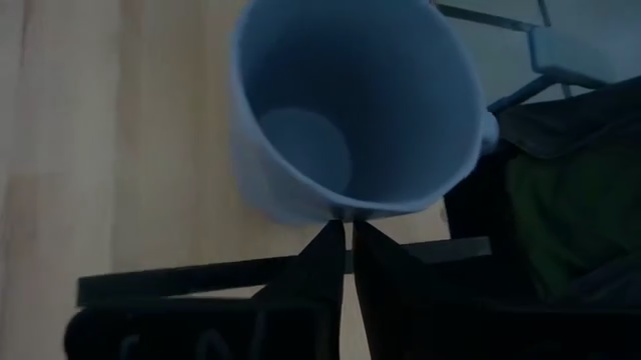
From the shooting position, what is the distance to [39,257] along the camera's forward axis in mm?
243

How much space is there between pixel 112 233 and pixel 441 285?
0.919 feet

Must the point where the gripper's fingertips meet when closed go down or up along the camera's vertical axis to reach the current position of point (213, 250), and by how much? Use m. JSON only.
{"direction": "down", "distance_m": 0.041}

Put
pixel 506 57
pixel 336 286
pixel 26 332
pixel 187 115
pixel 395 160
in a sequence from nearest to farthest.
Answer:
pixel 336 286 → pixel 395 160 → pixel 26 332 → pixel 187 115 → pixel 506 57

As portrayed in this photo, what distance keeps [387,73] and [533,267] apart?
0.646 meters

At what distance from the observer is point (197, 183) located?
0.972ft

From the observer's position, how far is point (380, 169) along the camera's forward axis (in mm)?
140

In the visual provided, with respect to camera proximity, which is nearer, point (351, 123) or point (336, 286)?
point (336, 286)

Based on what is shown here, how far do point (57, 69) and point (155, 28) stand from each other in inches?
3.79

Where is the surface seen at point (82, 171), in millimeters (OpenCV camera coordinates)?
(-199, -10, 267)

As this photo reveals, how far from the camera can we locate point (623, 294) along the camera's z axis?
1.564 ft

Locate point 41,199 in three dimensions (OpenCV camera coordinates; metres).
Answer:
(-0.221, 0.013, 0.252)

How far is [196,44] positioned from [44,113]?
0.487ft

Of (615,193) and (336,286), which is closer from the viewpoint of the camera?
(336,286)

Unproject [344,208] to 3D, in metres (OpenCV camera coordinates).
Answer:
(0.006, 0.007, 0.094)

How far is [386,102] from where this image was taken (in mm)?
134

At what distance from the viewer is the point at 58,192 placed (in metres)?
0.257

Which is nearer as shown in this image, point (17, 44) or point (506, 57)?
point (17, 44)

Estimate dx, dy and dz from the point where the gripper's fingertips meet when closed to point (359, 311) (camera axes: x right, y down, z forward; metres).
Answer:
(0.025, 0.106, 0.206)

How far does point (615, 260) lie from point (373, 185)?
1.879 feet

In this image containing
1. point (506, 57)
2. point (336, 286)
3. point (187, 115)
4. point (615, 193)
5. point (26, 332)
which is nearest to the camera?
point (336, 286)

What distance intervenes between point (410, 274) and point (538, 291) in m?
0.685

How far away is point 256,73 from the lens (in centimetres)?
12.0

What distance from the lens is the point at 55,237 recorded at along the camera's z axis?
9.81 inches

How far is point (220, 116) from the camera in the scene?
1.045 feet

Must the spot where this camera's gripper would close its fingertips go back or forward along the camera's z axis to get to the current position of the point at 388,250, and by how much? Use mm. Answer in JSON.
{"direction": "back", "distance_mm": 29}

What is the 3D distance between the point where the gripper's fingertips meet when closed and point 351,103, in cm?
6.6
